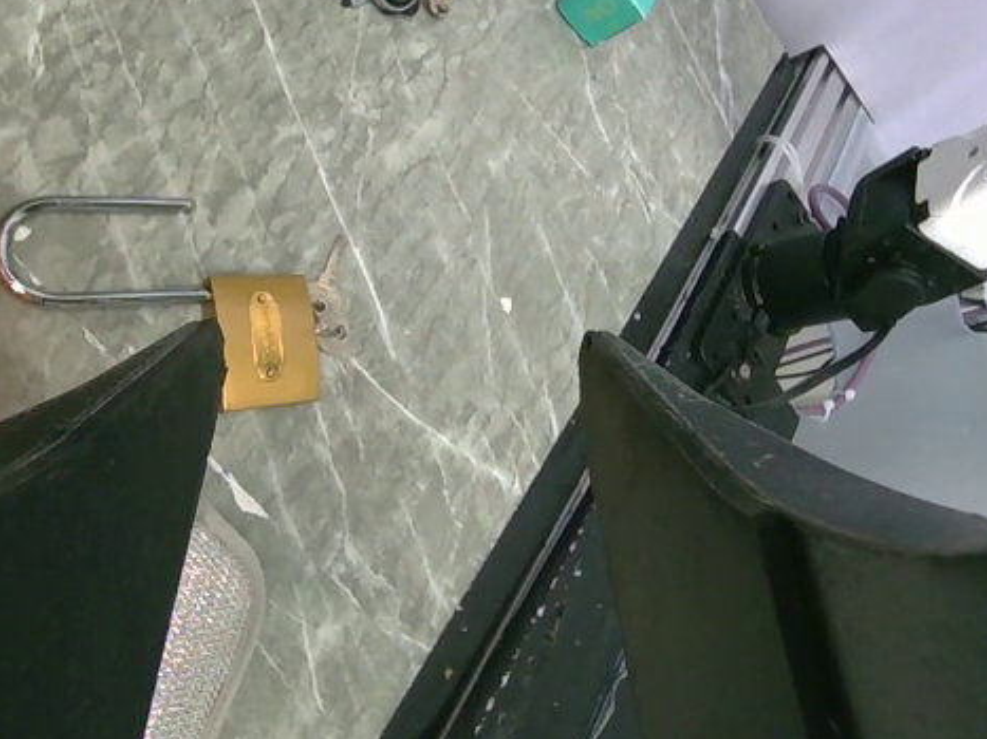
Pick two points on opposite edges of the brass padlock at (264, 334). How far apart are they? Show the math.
Actual span ≈ 5.4 cm
Opposite edges: (258, 278), (272, 404)
Span in pixels = √((272 - 258)² + (404 - 278)²) = 127 px
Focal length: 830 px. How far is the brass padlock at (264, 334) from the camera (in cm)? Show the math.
Distance from the camera = focal length · actual span / span in pixels = 830 · 5.4 / 127 = 35.3 cm
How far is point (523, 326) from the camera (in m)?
0.46
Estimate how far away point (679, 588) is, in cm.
9.0
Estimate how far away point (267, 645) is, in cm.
33.4
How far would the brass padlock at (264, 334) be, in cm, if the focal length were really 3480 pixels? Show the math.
Distance from the camera = focal length · actual span / span in pixels = 3480 · 5.4 / 127 = 148.0 cm
